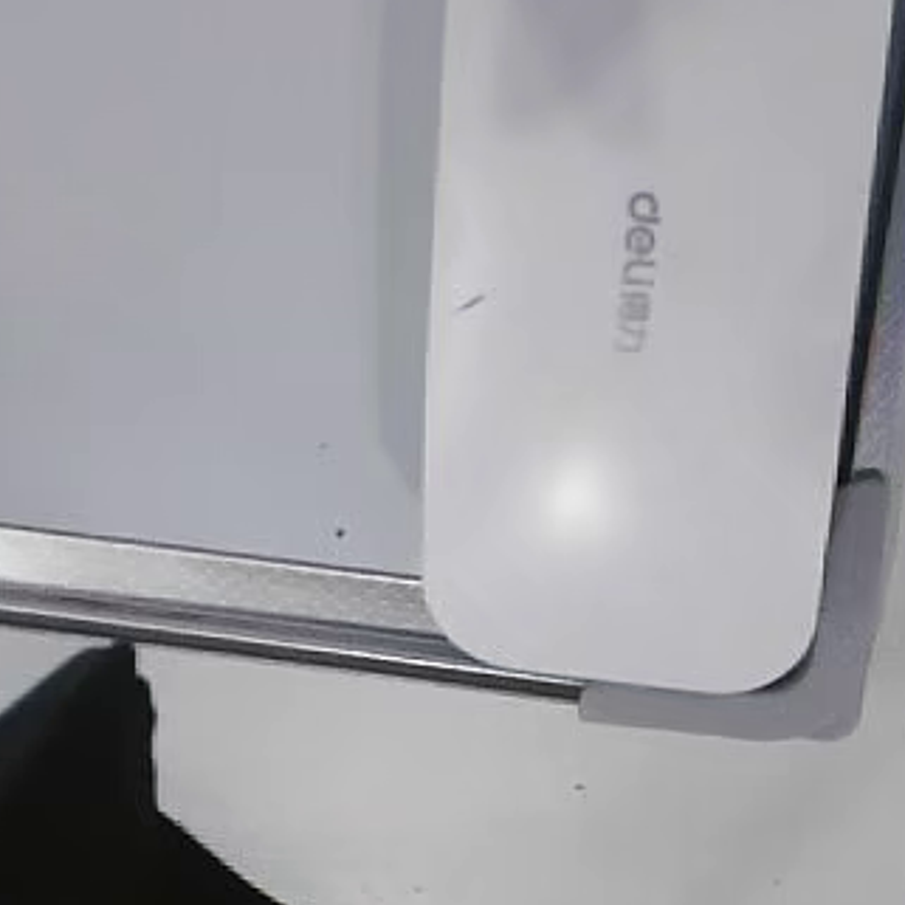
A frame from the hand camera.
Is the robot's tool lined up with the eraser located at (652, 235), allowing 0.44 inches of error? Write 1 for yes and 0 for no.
0

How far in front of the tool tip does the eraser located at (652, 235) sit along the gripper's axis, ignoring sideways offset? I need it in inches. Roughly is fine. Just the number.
3

